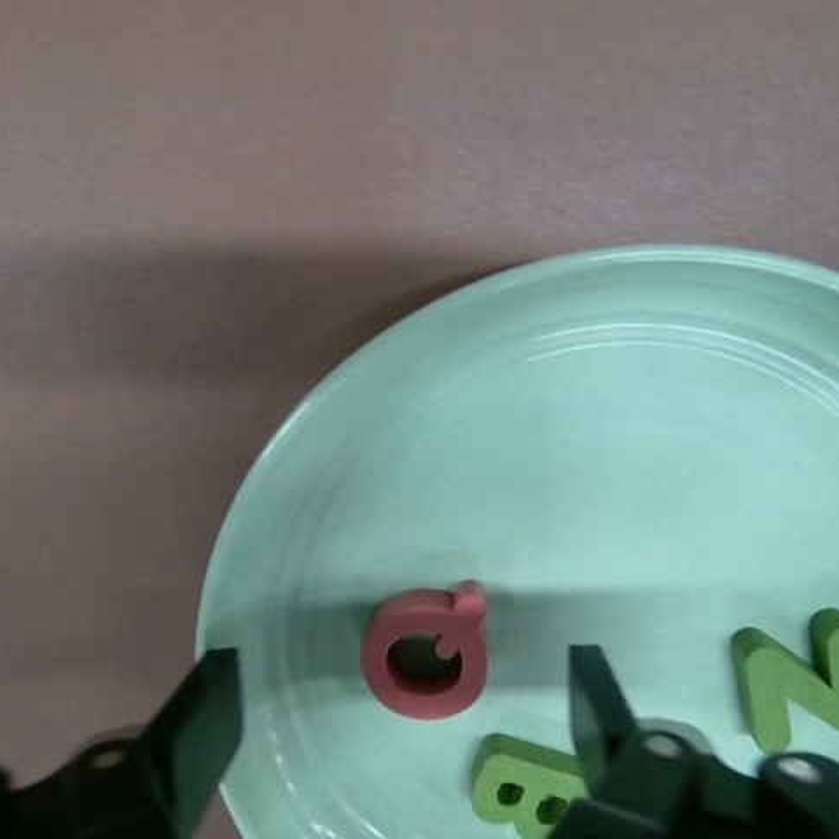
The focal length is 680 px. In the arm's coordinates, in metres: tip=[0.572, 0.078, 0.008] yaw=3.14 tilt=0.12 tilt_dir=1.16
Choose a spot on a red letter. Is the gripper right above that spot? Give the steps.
Red letter: pixel (427, 651)
Going straight down, the gripper lands at: (403, 668)
Gap right in the image ≈ 0.006 m
Gap up in the image ≈ 0.002 m
Image right, in the arm's axes = (cos(yaw), sin(yaw)) = (cos(3.14), sin(3.14)) = (-1.000, 0.002)
Image up, in the arm's axes = (-sin(yaw), cos(yaw)) = (-0.002, -1.000)
Move = gap right * image right + gap up * image up = 0.006 * (-1.000, 0.002) + 0.002 * (-0.002, -1.000) = (-0.006, -0.002) m
New position = tip + move = (0.572, 0.078) + (-0.006, -0.002) = (0.566, 0.076) m
Distance to move = sqrt((-0.006)^2 + (-0.002)^2) = 0.006 m
Lined up (within 0.02 m)? 0.006 < 0.02, so yes
